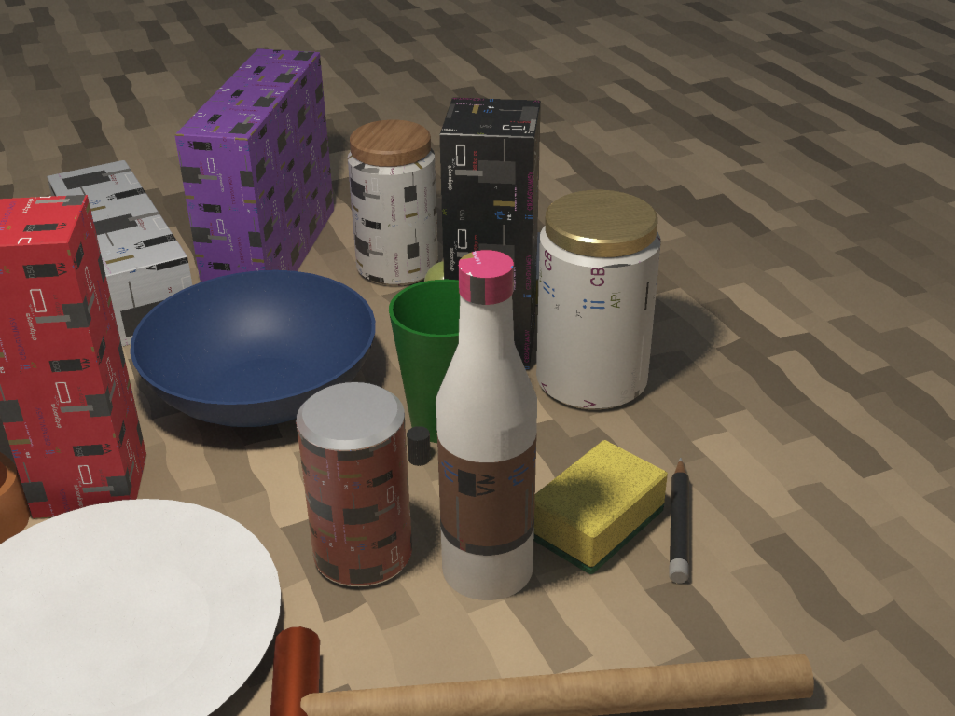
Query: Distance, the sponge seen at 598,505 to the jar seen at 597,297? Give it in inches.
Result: I'd say 6.4 inches.
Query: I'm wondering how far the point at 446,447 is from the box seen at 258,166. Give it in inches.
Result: Roughly 15.0 inches.
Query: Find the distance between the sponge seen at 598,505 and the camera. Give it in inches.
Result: It's roughly 29.3 inches from the lens.
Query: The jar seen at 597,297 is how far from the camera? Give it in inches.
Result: It's 32.3 inches away.
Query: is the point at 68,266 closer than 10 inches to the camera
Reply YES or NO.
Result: NO.
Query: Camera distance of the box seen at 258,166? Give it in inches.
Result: I'd estimate 37.0 inches.
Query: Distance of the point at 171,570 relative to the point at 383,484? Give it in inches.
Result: I'd say 6.5 inches.
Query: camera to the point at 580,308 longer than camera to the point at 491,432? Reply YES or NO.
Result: YES.
